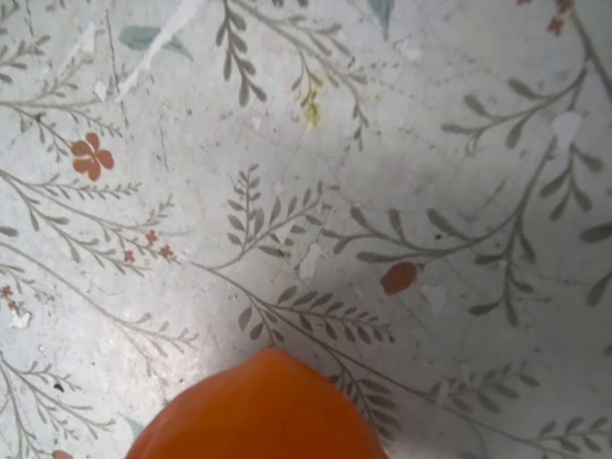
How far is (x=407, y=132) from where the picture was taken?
0.12 meters

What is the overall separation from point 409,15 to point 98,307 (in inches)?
4.93

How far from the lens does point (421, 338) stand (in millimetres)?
122

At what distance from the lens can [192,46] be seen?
4.86 inches

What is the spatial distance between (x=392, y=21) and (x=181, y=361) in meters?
0.11

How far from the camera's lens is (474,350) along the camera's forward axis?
0.12 m

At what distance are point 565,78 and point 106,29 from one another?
130 mm

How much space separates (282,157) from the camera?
0.404 feet

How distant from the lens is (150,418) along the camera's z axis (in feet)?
0.43

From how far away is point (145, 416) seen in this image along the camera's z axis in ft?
0.43

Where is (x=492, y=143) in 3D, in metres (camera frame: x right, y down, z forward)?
(0.049, -0.021, 0.118)

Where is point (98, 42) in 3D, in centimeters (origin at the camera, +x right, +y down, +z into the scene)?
(-6.5, -5.4, 12.6)

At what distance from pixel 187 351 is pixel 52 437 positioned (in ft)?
0.20

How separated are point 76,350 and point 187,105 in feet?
0.28

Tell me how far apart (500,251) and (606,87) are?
0.149ft

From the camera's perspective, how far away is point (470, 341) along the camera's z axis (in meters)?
0.12

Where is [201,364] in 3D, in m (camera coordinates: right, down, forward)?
(-0.035, 0.041, 0.129)

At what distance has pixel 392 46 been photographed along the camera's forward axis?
11.9 cm
